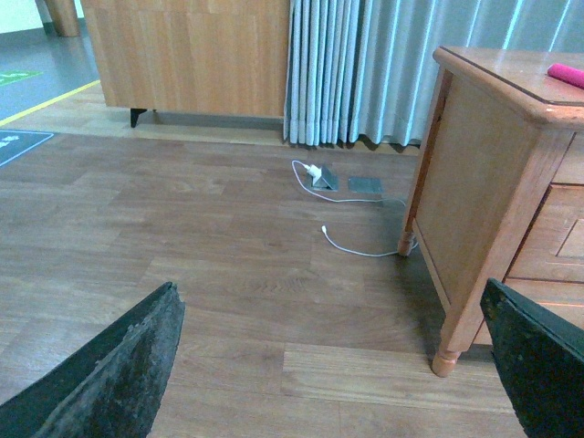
(1) What depth would a depth sensor at the camera report for the wooden floor at <183, 237>?
Solution: roughly 103 cm
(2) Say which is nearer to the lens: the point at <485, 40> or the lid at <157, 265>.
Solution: I can't tell, because I don't see any lid.
(3) Find a dresser. Give the pixel, then the depth in cm.
Solution: <474, 182>, 56 cm
